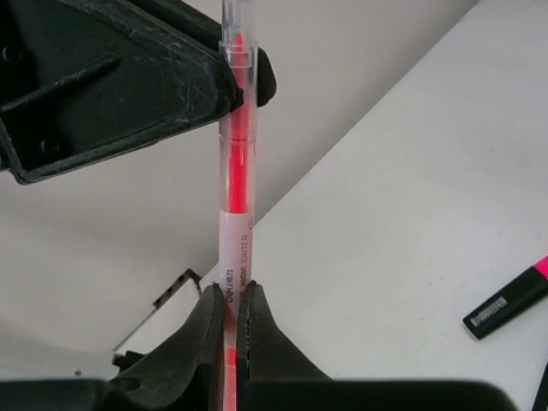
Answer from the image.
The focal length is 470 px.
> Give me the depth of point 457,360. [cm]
Estimated at 39.3 cm.
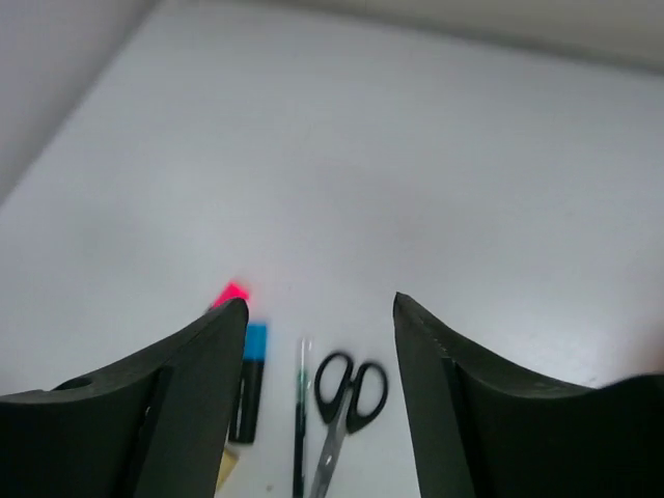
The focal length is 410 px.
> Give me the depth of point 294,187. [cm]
Estimated at 44.9 cm.
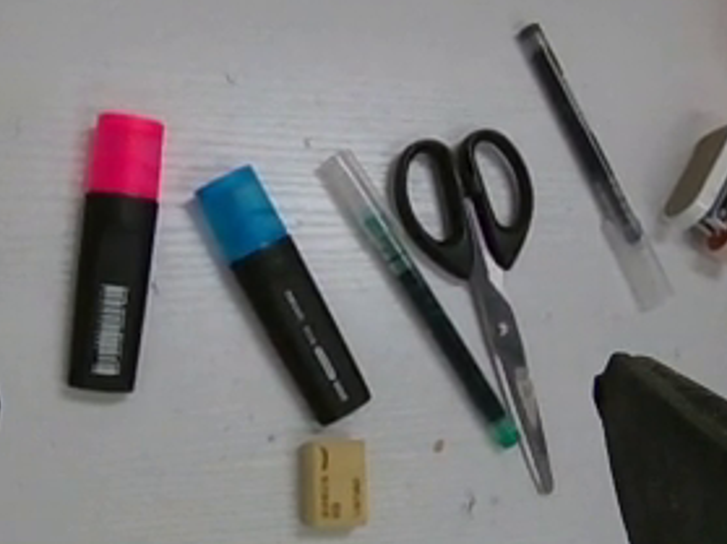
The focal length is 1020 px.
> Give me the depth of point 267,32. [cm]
Estimated at 42.7 cm.
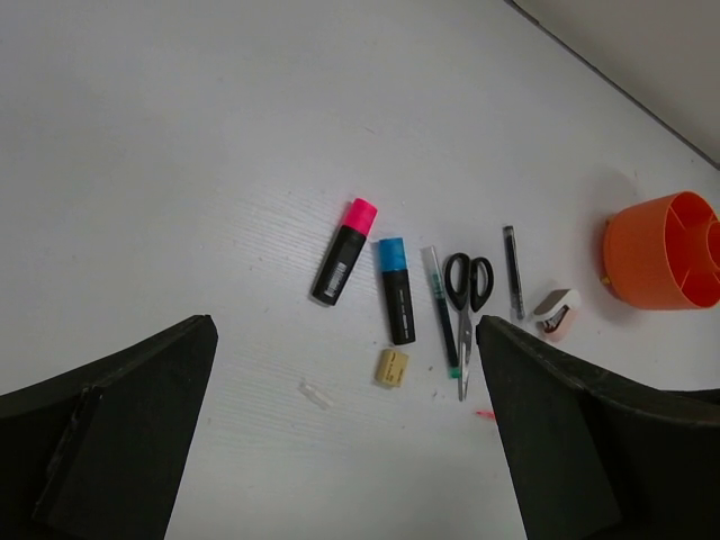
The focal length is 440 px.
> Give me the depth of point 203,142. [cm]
Estimated at 37.1 cm.
